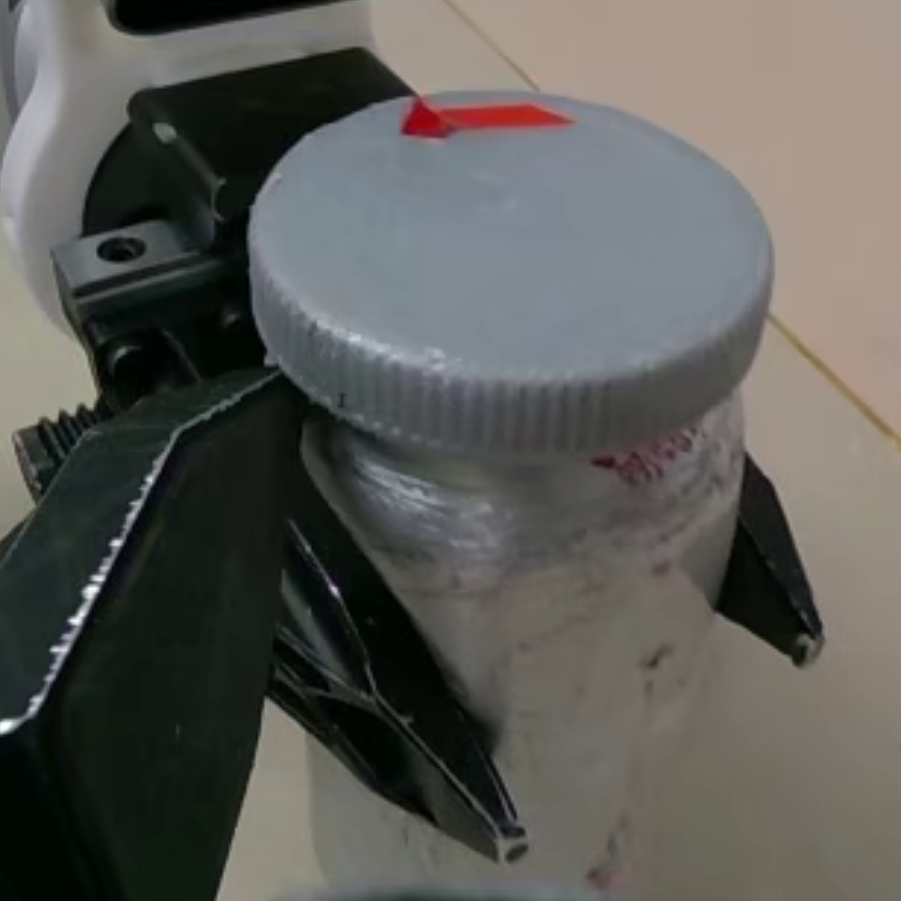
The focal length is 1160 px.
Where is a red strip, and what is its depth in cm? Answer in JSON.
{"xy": [429, 121], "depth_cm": 12.9}
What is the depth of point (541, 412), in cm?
9.3
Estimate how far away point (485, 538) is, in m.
0.103
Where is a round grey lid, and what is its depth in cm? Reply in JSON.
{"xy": [541, 289], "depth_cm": 10.1}
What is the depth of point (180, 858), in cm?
6.8
